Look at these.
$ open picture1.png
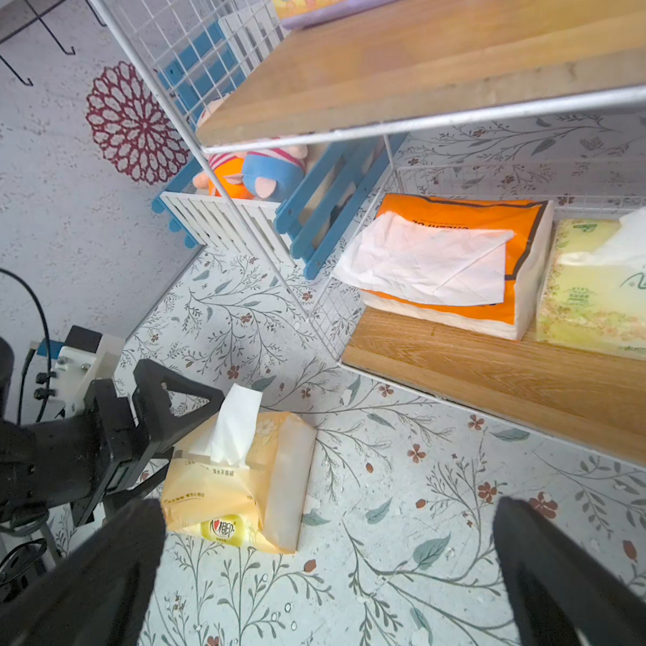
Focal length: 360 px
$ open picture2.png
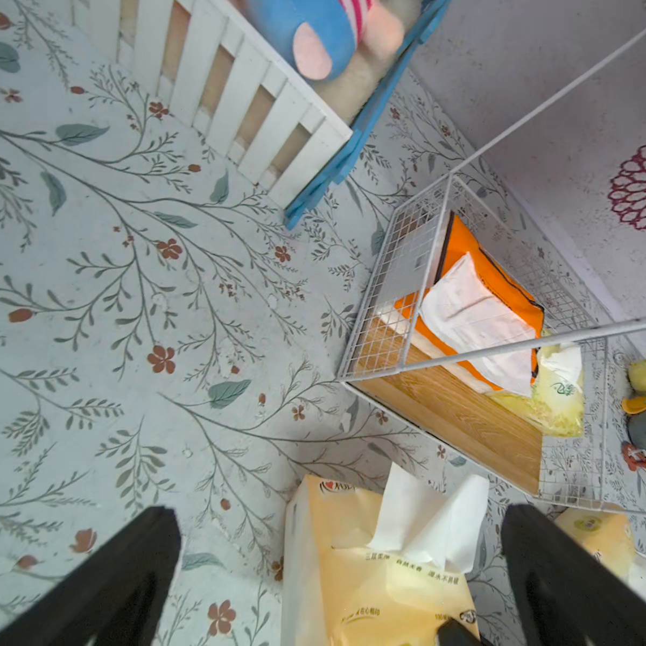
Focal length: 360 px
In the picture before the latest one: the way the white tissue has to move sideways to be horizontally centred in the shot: left.
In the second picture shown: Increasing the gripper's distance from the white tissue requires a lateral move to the left.
